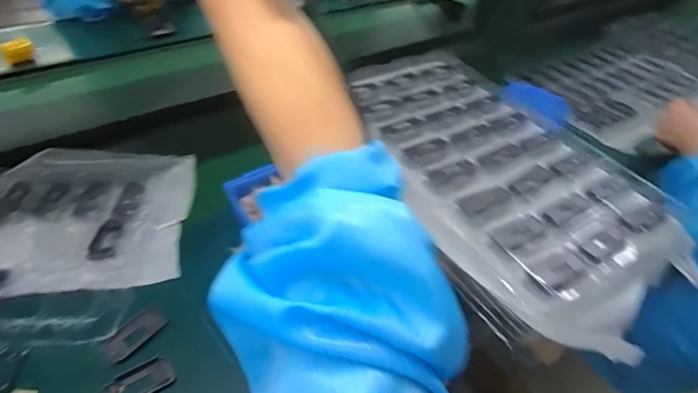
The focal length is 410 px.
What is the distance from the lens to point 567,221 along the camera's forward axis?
54.5cm

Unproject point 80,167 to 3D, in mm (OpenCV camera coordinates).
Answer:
(-465, -50, 695)

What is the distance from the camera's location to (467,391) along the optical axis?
3.777 ft

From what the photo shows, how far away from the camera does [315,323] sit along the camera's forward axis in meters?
0.190

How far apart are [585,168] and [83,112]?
100.9 centimetres

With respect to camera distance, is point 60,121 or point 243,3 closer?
point 243,3

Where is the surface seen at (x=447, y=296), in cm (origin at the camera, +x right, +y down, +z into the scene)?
(5.0, 5.1, 21.4)

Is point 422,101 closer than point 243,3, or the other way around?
point 243,3

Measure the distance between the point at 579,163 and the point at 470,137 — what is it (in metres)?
0.164

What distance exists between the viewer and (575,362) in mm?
1068

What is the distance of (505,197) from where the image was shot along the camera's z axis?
1.865 feet

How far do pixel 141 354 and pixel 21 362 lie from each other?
0.439 feet

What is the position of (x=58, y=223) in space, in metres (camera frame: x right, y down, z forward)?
(-0.443, 0.042, 0.614)

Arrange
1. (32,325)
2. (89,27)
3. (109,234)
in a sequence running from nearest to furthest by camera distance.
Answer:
(32,325) < (109,234) < (89,27)

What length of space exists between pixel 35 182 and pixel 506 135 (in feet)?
2.538

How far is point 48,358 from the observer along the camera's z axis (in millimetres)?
479

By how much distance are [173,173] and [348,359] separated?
0.611 m

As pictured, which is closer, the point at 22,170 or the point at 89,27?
the point at 22,170

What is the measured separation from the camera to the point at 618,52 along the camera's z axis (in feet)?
3.770

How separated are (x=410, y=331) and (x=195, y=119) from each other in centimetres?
81.9

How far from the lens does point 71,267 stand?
565mm

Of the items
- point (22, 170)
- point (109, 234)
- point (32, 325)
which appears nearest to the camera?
point (32, 325)

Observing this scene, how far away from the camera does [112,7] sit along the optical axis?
1167 millimetres
